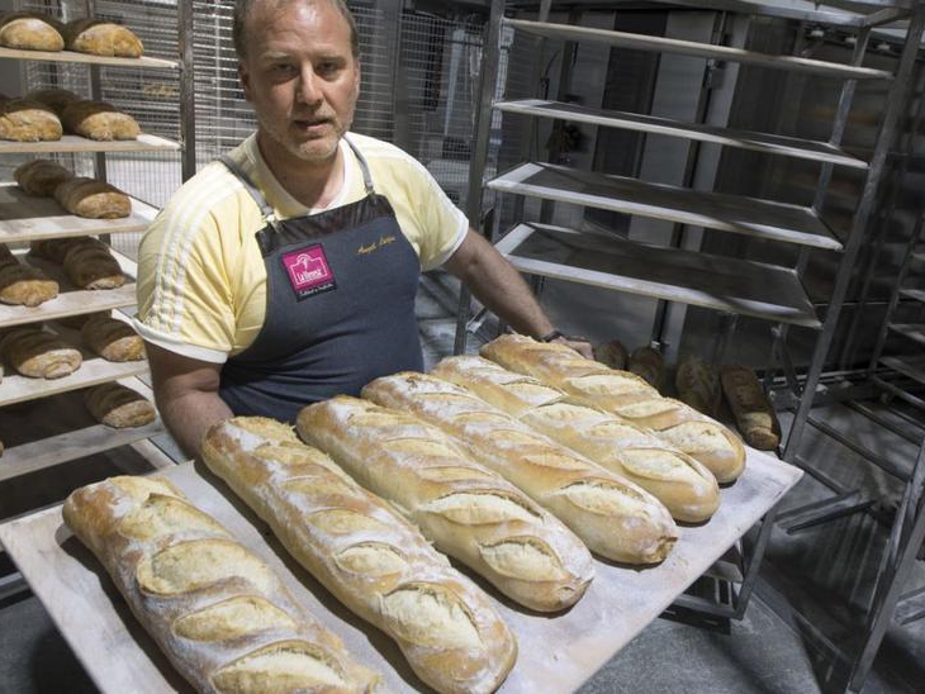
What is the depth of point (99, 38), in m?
2.211
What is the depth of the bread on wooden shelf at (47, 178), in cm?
248.8
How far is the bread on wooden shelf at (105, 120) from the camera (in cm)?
234.0
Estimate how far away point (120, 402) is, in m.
2.576
